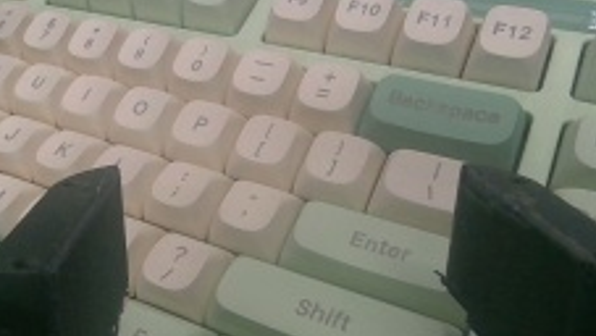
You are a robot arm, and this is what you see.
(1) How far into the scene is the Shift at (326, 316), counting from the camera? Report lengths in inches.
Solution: Close to 4.4 inches.
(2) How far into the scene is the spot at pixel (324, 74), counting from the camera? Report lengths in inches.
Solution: Close to 5.8 inches.
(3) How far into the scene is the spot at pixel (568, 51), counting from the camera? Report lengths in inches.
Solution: Close to 5.9 inches.
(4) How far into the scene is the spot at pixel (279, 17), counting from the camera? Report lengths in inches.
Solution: Close to 6.4 inches.
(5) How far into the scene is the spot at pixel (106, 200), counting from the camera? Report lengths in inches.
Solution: Close to 3.4 inches.
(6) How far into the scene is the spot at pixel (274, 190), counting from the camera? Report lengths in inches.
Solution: Close to 5.2 inches.
